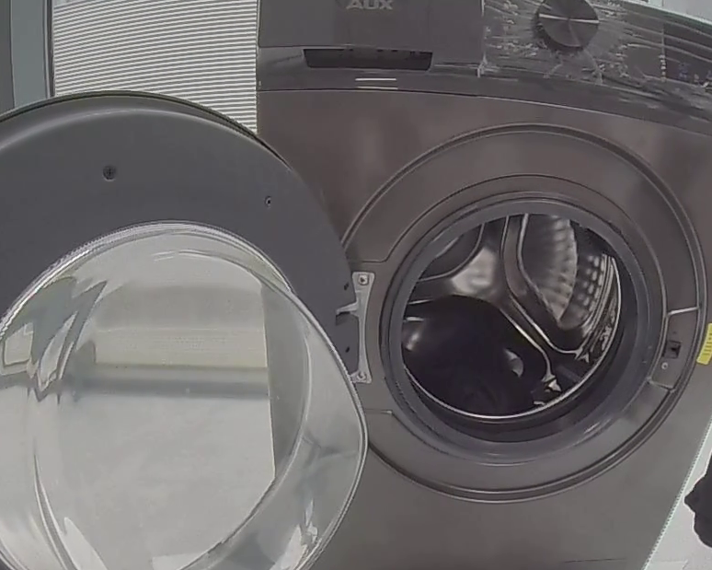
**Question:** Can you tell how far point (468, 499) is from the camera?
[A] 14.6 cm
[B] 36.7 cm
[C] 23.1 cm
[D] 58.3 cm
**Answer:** [D]

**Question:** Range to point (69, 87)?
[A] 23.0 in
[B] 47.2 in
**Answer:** [B]

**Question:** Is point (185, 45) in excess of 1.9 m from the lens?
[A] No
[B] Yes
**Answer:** [A]

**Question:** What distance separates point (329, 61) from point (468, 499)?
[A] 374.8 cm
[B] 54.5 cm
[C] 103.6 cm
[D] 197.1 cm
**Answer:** [B]

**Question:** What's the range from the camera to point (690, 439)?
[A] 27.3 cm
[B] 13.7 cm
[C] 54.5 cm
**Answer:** [C]

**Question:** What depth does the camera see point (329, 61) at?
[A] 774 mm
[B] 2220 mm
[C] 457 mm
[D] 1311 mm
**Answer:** [C]

